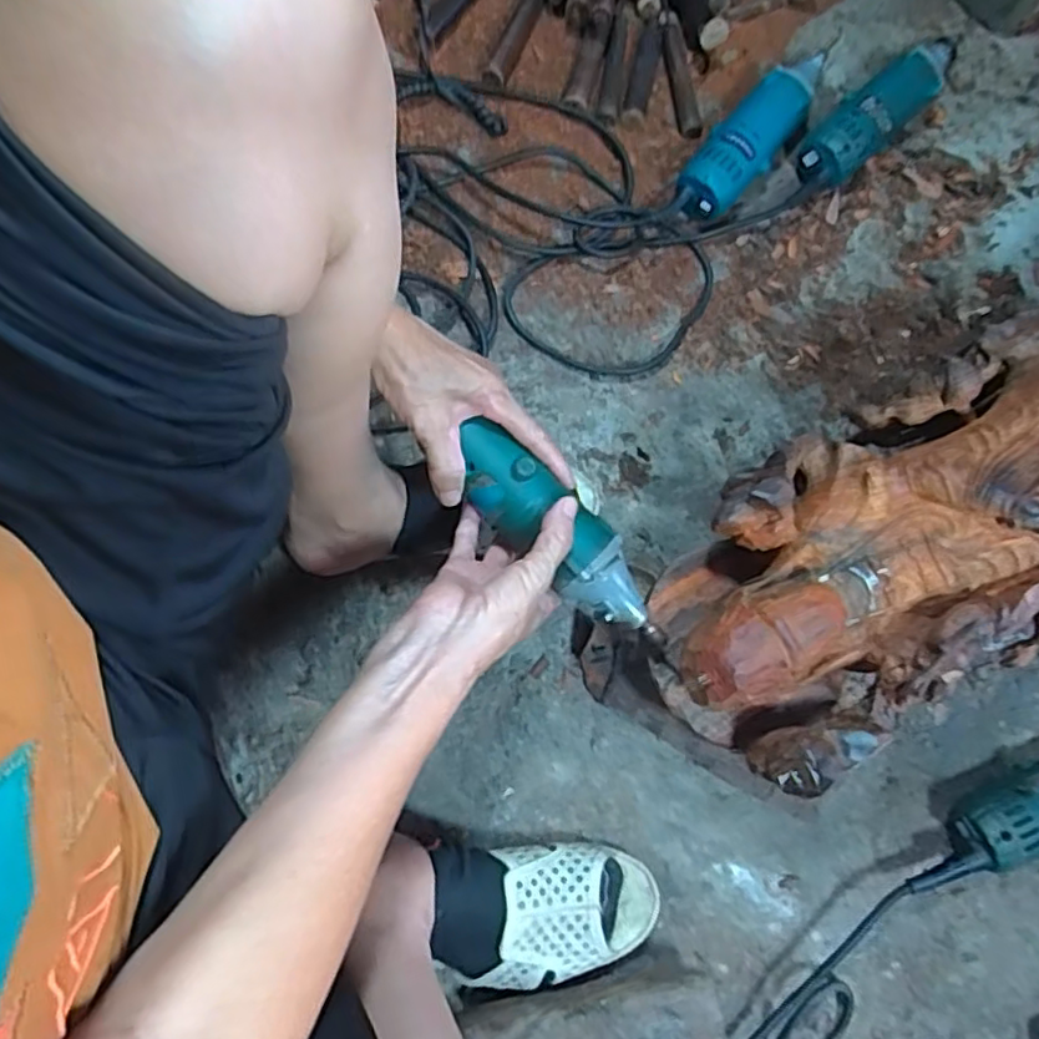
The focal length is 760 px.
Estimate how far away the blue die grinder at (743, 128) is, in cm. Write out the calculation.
Edges: (824, 56), (680, 209)
Actual size ≈ 19.1 cm
Size in the image = √((824 − 680)² + (209 − 56)²) = 210 px
Depth = focal length × actual size / size in the image = 760 × 19.1 / 210 = 69.1 cm
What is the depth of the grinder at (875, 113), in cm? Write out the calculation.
Edges: (801, 184), (949, 40)
Actual size ≈ 19.1 cm
Size in the image = √((949 − 801)² + (184 − 40)²) = 206 px
Depth = focal length × actual size / size in the image = 760 × 19.1 / 206 = 70.5 cm
